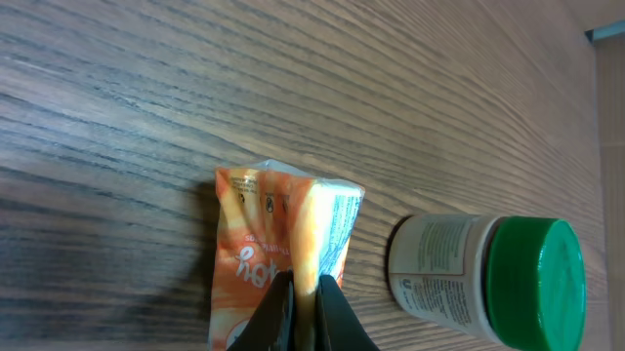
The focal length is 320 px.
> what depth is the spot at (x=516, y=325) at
Approx. 5.5 in.
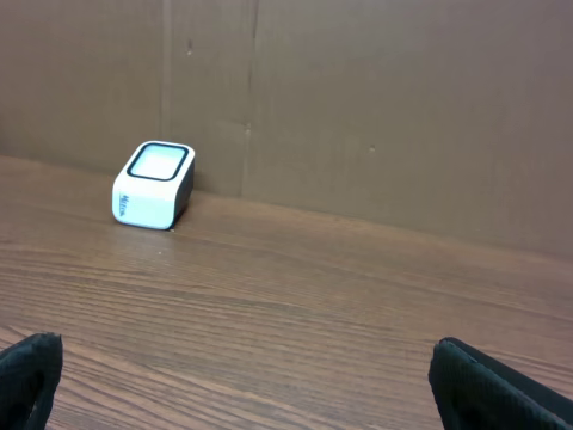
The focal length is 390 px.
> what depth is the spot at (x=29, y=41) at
Approx. 23.8 in.
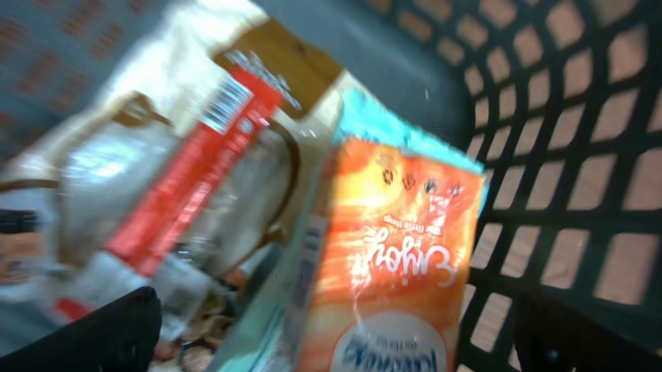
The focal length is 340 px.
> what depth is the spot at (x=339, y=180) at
Approx. 4.0 in.
